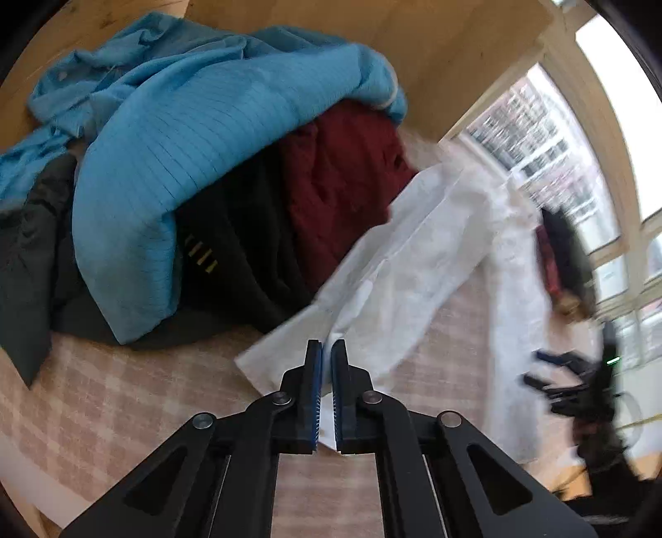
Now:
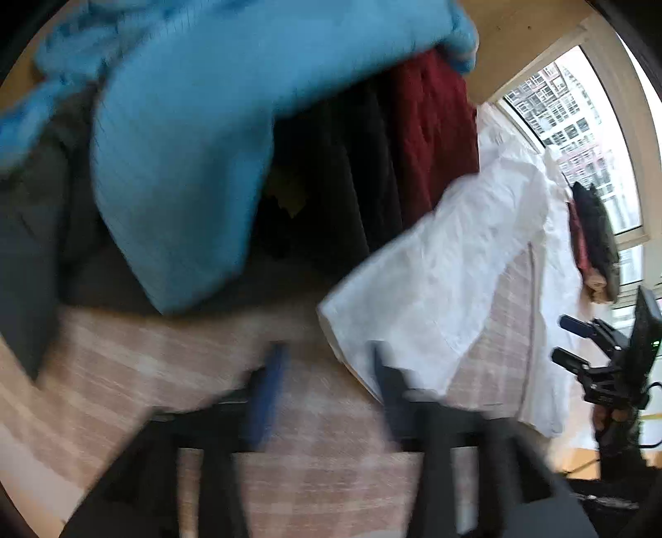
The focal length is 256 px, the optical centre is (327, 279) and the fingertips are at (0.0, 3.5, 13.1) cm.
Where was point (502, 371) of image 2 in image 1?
[447, 404]
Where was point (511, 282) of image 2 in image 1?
[453, 318]
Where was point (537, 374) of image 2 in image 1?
[495, 403]
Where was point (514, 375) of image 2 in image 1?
[463, 406]
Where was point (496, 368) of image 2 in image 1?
[438, 401]
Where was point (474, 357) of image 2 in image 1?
[409, 393]
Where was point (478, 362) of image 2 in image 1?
[414, 397]
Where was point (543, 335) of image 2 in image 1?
[500, 365]
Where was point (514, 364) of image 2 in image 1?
[463, 396]
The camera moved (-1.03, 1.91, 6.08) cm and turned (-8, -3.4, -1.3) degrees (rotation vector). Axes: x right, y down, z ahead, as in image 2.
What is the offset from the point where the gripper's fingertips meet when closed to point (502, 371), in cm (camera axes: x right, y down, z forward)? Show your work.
In image 1: (447, 404)
Lens distortion: too large to triangulate
Estimated depth ≈ 18.0 cm
Right of the camera ≈ 15.8 cm
Down from the camera ≈ 8.3 cm
Offset = (right, down, depth) - fingertips = (15.8, 8.3, 18.0) - (0.0, 3.5, 13.1) = (15.8, 4.8, 4.9) cm
Between the fingers? no
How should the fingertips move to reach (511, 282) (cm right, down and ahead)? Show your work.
In image 1: (453, 318)
Lens distortion: too large to triangulate
Estimated depth ≈ 20.5 cm
Right of the camera ≈ 18.1 cm
Down from the camera ≈ 0.3 cm
Offset = (right, down, depth) - fingertips = (18.1, 0.3, 20.5) - (0.0, 3.5, 13.1) = (18.1, -3.2, 7.4) cm
Between the fingers? no
